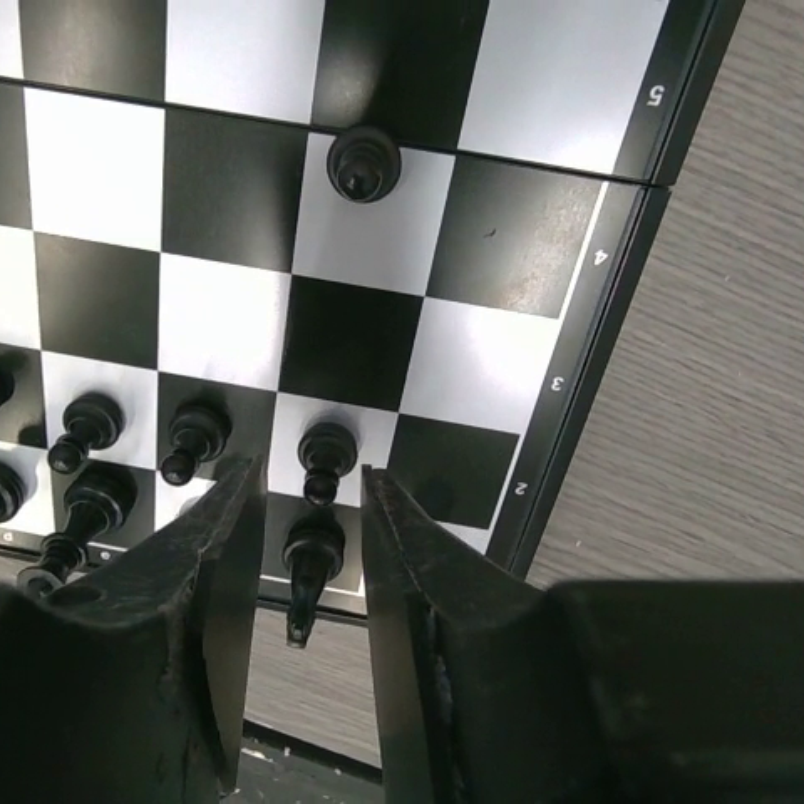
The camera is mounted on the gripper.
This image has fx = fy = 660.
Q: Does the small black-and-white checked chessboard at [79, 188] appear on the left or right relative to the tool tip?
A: left
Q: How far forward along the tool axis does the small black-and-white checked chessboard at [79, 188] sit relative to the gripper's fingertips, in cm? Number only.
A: 5.1
